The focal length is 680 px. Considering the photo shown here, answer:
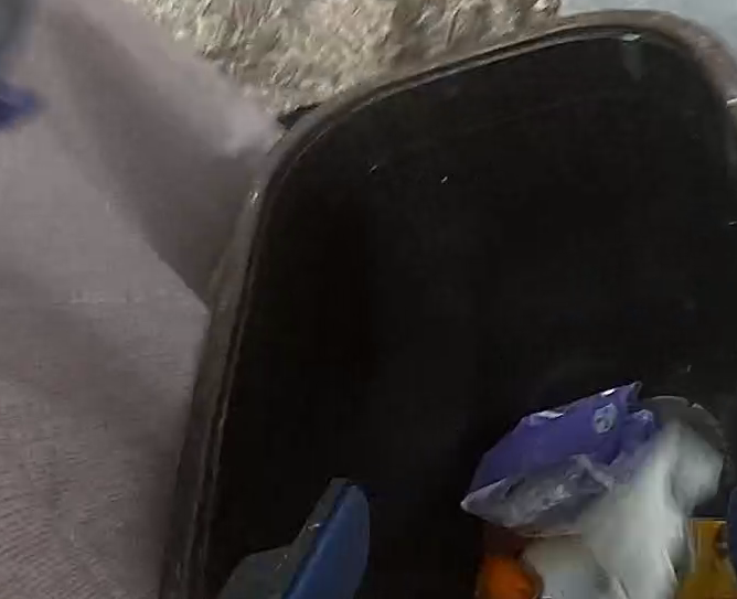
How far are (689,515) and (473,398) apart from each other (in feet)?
0.51

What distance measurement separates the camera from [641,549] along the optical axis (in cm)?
33.8

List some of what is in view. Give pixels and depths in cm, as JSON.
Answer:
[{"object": "purple wrapper", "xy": [558, 452], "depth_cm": 38.0}, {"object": "white tissue", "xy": [636, 541], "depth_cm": 34.2}]

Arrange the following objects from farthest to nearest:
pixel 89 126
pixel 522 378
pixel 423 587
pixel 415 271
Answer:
1. pixel 522 378
2. pixel 415 271
3. pixel 423 587
4. pixel 89 126

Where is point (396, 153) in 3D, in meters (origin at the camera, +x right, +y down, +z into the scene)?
(0.012, -0.072, 0.334)

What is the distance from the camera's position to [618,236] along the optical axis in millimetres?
348

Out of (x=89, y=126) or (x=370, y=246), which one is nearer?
(x=89, y=126)

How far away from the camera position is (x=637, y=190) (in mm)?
320

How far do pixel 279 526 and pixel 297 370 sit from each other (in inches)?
2.73

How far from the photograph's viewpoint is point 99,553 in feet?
0.59

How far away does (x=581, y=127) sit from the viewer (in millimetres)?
308

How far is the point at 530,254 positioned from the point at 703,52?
16.3cm

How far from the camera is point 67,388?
200 millimetres

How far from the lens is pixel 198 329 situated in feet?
0.84

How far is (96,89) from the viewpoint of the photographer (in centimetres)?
29.4

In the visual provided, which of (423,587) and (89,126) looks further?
(423,587)

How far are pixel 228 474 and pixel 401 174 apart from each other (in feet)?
0.59

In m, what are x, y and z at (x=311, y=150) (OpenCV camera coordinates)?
(-0.029, -0.070, 0.317)
